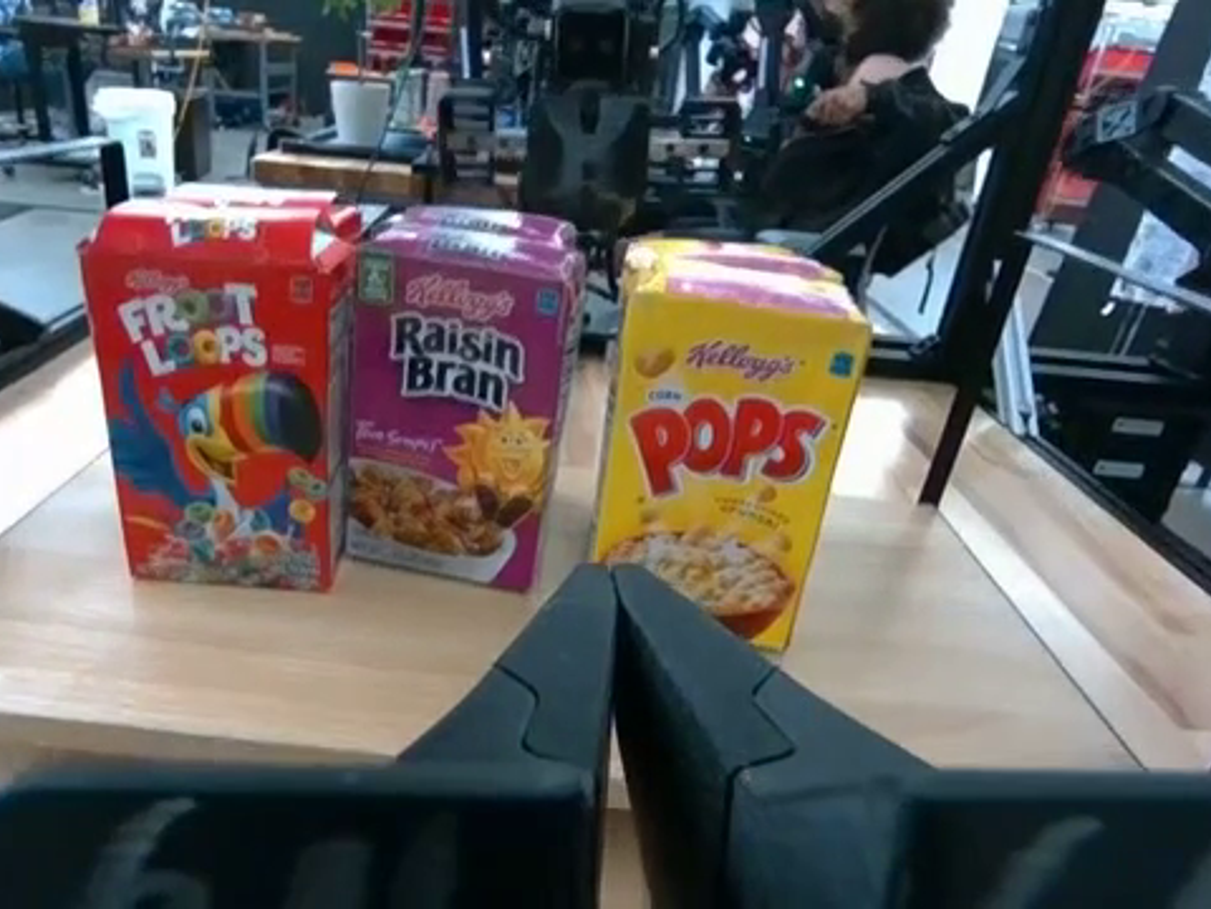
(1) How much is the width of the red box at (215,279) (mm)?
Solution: 77
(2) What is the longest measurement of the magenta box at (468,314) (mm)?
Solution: 127
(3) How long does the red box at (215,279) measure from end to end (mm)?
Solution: 132
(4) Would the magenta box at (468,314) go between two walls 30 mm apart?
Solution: no
